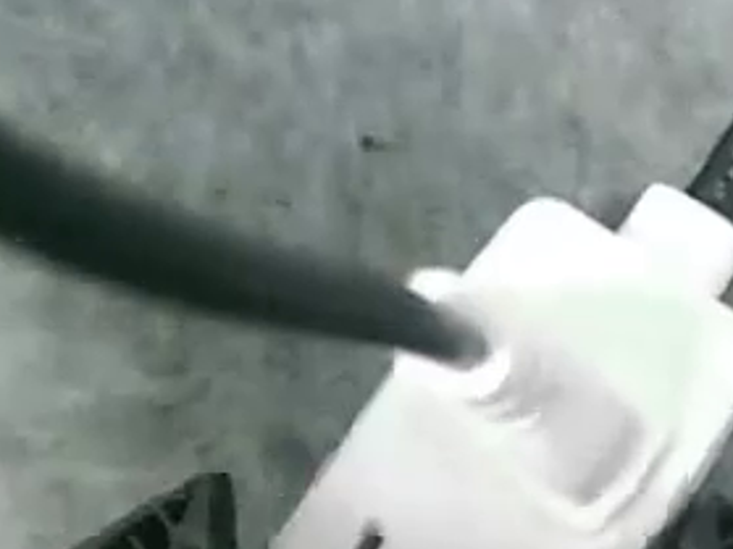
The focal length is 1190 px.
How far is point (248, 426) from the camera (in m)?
0.146
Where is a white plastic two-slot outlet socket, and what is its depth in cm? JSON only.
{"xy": [521, 458], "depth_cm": 11.4}
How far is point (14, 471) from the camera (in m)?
0.156
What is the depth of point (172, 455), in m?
0.149
